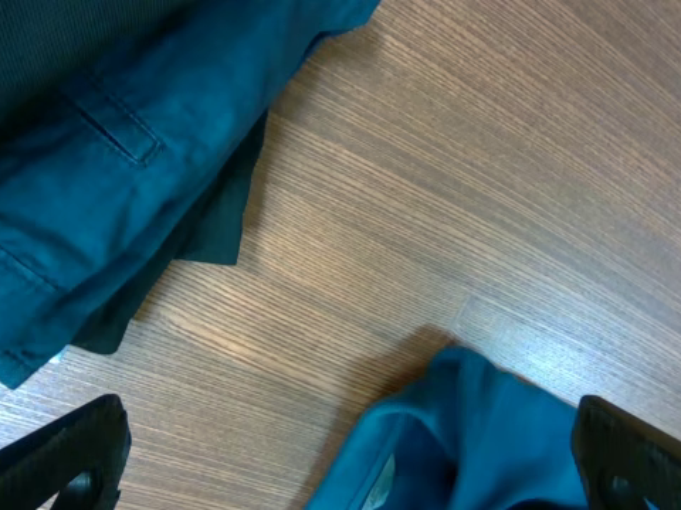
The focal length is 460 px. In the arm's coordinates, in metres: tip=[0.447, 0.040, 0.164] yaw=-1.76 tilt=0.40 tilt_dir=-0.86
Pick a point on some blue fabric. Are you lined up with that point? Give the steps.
Blue fabric: at (471, 429)
Going straight down, the gripper lands at: (274, 269)
Error right in the image ~ 0.122 m
Error up in the image ~ -0.107 m
Image right, in the arm's axes = (cos(yaw), sin(yaw)) = (cos(-1.76), sin(-1.76)) = (-0.188, -0.982)
Image up, in the arm's axes = (-sin(yaw), cos(yaw)) = (0.982, -0.188)
Move = error right * image right + error up * image up = 0.122 * (-0.188, -0.982) + (-0.107) * (0.982, -0.188) = (-0.128, -0.100) m
Target = tip + move = (0.447, 0.040) + (-0.128, -0.100) = (0.319, -0.060) m
Length of the move = sqrt((-0.128)**2 + (-0.100)**2) = 0.162 m
Lined up (within 0.02 m)? 0.162 >= 0.02, so no
